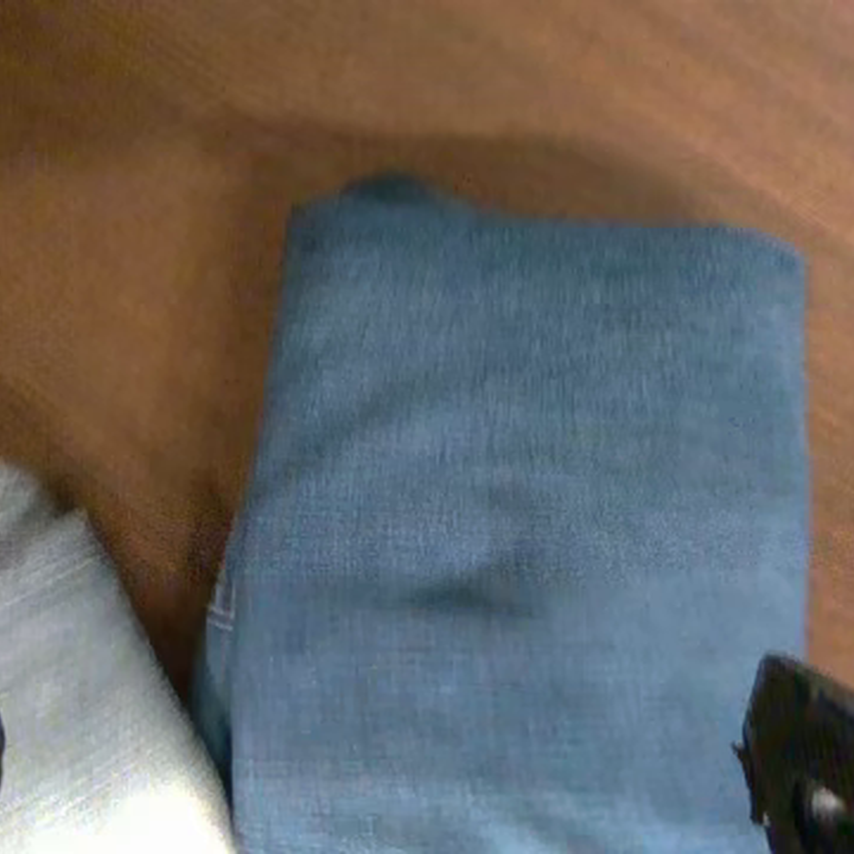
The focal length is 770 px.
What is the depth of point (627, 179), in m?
0.327
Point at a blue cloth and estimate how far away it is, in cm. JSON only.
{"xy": [511, 596], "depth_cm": 21.9}
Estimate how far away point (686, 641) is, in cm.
22.8
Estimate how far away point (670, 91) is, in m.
0.341
